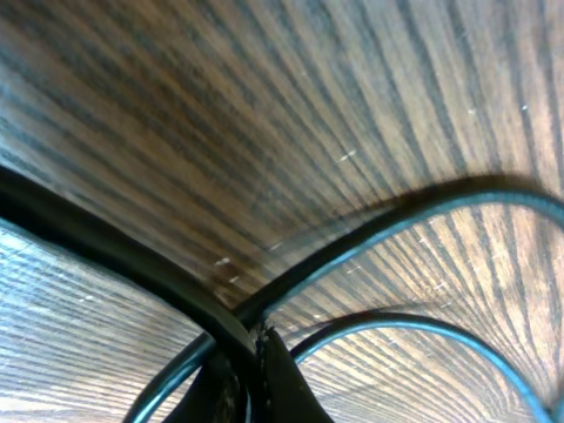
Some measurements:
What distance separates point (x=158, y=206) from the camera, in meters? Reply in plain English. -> The camera is separated from point (x=158, y=206) by 0.060m.
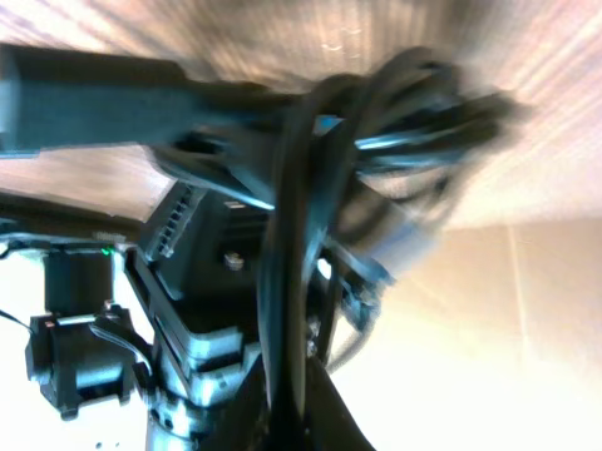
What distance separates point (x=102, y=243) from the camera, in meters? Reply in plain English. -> The camera is separated from point (x=102, y=243) by 0.374m.
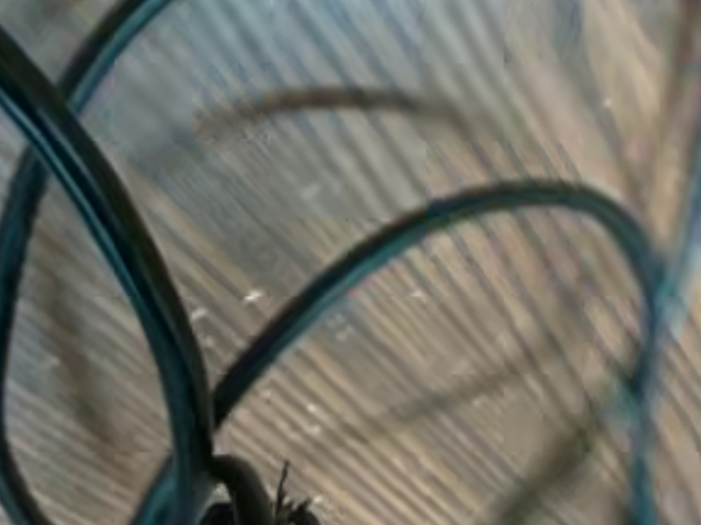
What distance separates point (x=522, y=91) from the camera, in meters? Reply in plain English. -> The camera is separated from point (x=522, y=91) by 0.144m.
